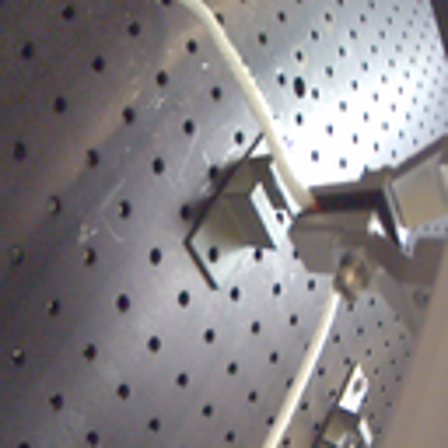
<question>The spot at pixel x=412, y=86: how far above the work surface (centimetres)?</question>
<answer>Roughly 0.0 centimeters</answer>
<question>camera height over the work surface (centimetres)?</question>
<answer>Roughly 16.8 centimeters</answer>
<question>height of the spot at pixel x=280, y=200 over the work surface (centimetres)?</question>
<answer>Roughly 2.3 centimeters</answer>
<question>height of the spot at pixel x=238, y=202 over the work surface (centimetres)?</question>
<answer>Roughly 1.7 centimeters</answer>
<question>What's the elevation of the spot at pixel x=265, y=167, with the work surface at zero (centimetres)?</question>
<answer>Roughly 2.2 centimeters</answer>
